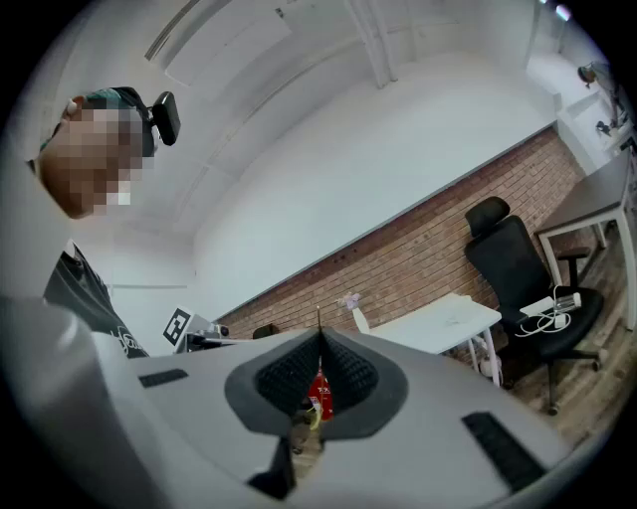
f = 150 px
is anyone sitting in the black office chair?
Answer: no, it's empty of people
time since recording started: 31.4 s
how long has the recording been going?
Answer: 31.4 s
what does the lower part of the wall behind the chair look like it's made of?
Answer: reddish-brown brick
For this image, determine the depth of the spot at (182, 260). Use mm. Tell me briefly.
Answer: Approximately 2256 mm.
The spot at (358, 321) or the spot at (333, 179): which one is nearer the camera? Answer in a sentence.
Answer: The spot at (358, 321) is closer.
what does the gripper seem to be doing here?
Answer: holding or reaching for something red
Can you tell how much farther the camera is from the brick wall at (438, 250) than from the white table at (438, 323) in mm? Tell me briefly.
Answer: About 325 mm.
